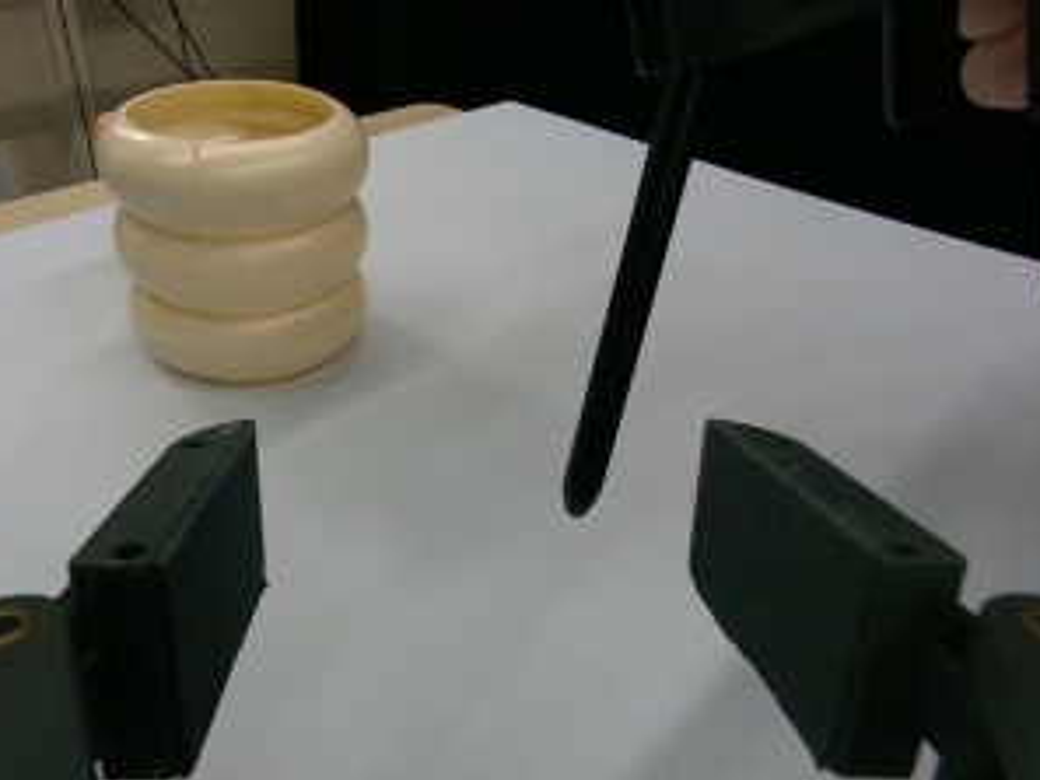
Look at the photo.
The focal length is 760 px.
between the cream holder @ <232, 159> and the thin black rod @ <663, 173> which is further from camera The cream holder.
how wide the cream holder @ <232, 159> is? 95 mm.
